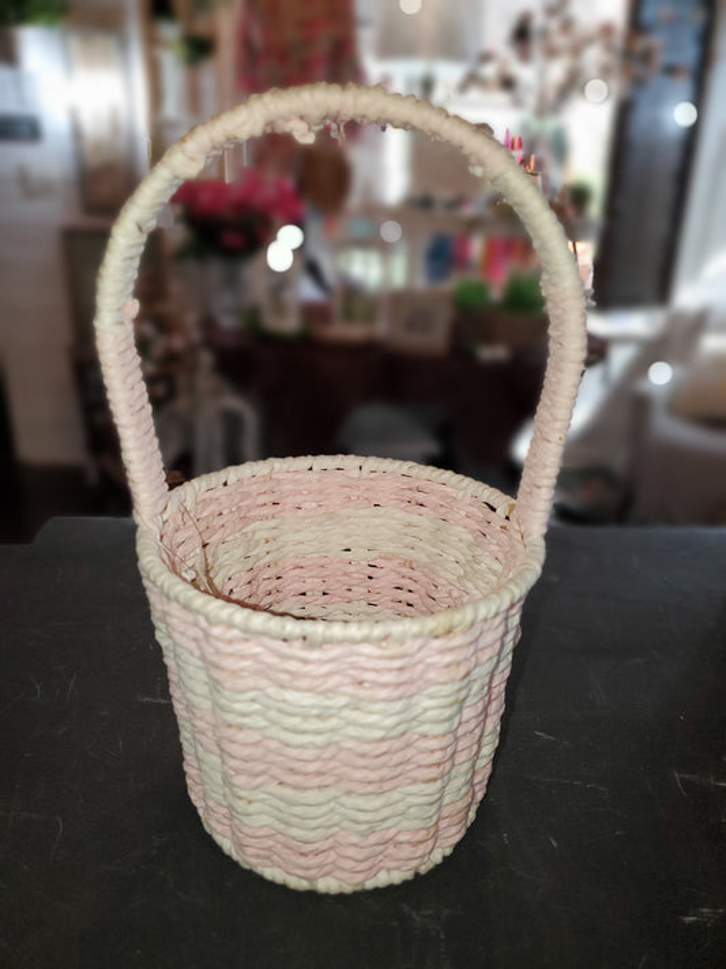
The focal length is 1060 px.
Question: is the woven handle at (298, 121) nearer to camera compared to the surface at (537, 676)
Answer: Yes.

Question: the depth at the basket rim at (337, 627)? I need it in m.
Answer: ~0.435 m.

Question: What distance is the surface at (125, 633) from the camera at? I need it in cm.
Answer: ~67.7 cm.

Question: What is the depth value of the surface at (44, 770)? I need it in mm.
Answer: ~561 mm.

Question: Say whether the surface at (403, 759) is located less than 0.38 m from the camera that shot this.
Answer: No.

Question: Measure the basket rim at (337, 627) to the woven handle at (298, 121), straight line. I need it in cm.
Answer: ~21.6 cm.

